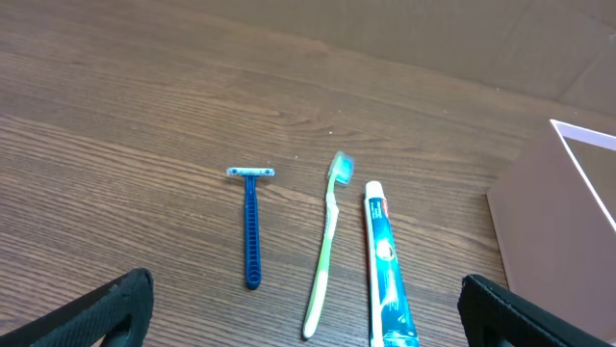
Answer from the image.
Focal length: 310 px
jaw tip to the razor at (251, 173) distance = 20.7 cm
